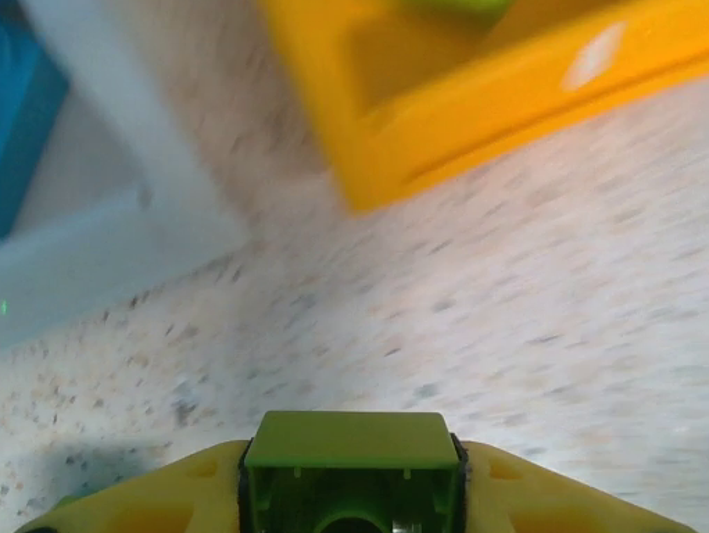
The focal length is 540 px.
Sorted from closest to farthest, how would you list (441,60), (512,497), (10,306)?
1. (512,497)
2. (10,306)
3. (441,60)

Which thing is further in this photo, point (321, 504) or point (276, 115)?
point (276, 115)

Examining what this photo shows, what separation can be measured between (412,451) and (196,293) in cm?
10.0

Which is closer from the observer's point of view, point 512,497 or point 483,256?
point 512,497

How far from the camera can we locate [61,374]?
15.8 cm

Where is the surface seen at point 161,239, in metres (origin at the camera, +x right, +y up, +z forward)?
(-0.043, 0.006, 0.121)

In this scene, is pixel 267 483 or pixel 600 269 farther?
pixel 600 269

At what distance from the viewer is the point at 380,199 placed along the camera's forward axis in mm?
130

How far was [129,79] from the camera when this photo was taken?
91 millimetres

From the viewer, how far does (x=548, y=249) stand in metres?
0.164

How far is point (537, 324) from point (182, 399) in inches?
4.32

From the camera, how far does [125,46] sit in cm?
8.9

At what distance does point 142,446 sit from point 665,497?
16.3 cm

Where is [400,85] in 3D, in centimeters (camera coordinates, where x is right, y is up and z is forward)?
(1.3, 5.2, 15.6)

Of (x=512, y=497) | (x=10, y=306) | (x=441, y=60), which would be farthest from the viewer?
(x=441, y=60)

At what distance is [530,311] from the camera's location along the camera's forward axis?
0.539ft

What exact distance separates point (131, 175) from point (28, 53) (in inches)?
1.53

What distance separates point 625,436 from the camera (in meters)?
0.167

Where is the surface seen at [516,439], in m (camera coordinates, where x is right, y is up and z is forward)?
(0.050, -0.053, 0.166)

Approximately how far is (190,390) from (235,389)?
0.044 feet

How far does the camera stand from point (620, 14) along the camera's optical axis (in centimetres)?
11.7

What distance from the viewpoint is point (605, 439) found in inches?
6.57
